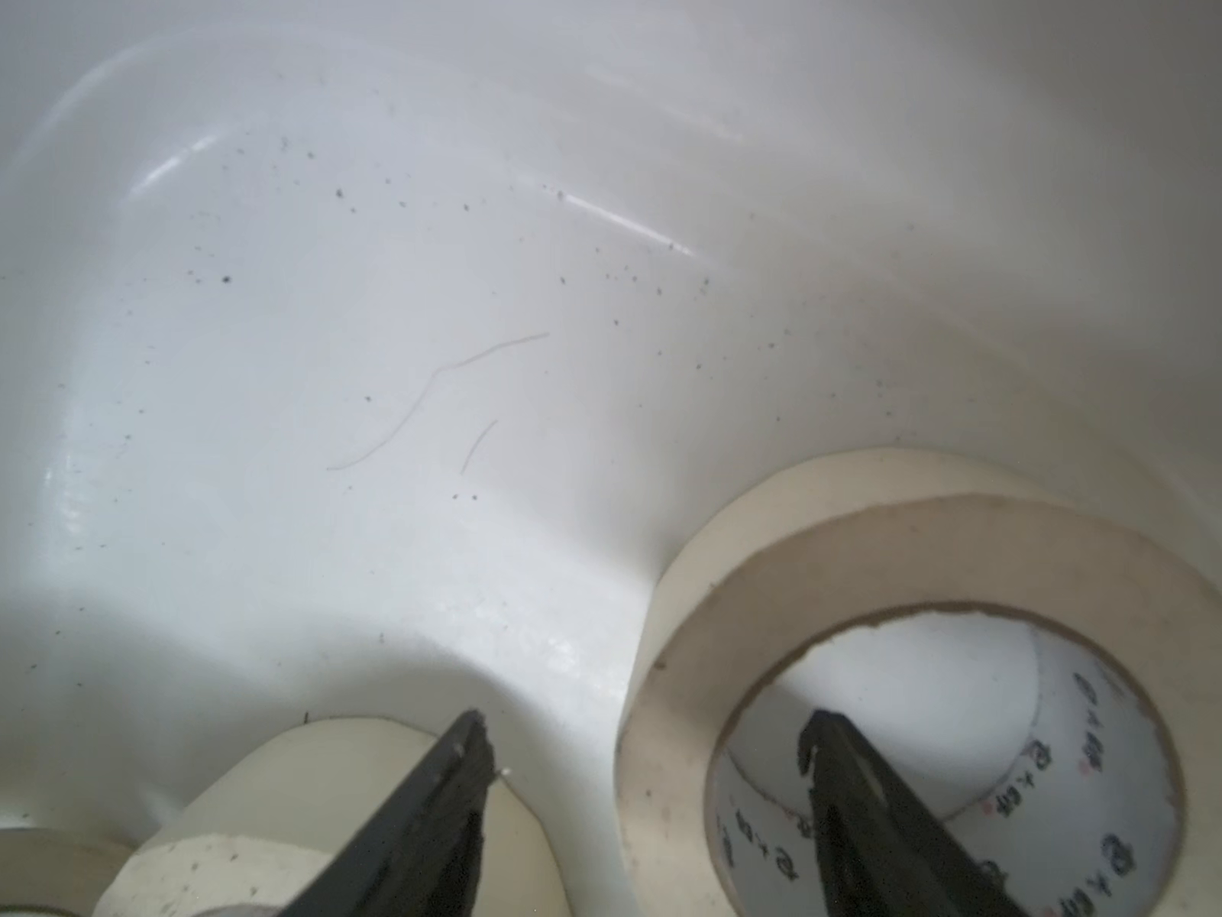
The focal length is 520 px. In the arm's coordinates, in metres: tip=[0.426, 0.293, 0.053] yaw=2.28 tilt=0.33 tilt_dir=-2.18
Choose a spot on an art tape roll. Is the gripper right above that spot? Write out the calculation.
Art tape roll: pixel (1054, 679)
Where the gripper would land: (655, 746)
Gap right in the image ≈ 0.088 m
Gap up in the image ≈ 0.001 m
Image right, in the arm's axes = (cos(yaw), sin(yaw)) = (cos(2.28), sin(2.28)) = (-0.651, 0.759)
Image up, in the arm's axes = (-sin(yaw), cos(yaw)) = (-0.759, -0.651)
Move = gap right · image right + gap up · image up = 0.088 · (-0.651, 0.759) + 0.001 · (-0.759, -0.651) = (-0.058, 0.066) m
New position = tip + move = (0.426, 0.293) + (-0.058, 0.066) = (0.368, 0.359) m
Distance to move = √((-0.058)² + 0.066²) = 0.088 m
Lined up (within 0.02 m)? 0.088 ≥ 0.02, so no
